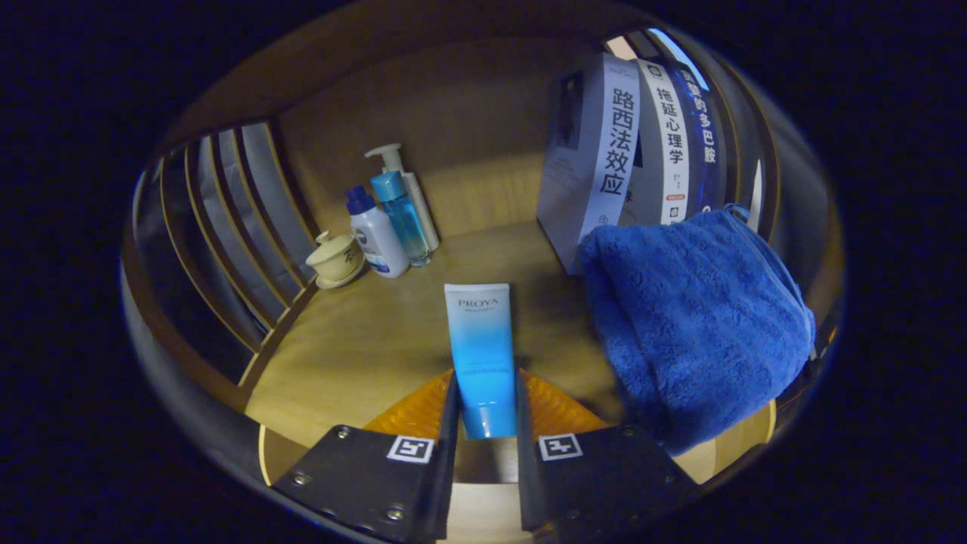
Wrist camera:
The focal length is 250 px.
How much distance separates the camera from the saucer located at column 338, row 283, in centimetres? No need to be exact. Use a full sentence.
Relative to the camera, the saucer located at column 338, row 283 sits at a depth of 30 cm.
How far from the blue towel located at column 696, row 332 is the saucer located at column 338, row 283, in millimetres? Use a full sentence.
The actual distance between the saucer located at column 338, row 283 and the blue towel located at column 696, row 332 is close to 379 mm.
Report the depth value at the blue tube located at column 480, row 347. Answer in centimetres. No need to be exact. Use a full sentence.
The z-distance from the camera to the blue tube located at column 480, row 347 is 12 cm.
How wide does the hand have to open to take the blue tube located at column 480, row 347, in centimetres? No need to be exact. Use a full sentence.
A gripper closing on the blue tube located at column 480, row 347 needs an opening of about 3 cm.
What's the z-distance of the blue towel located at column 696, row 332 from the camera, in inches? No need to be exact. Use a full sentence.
From the lens, the blue towel located at column 696, row 332 is about 3 in away.
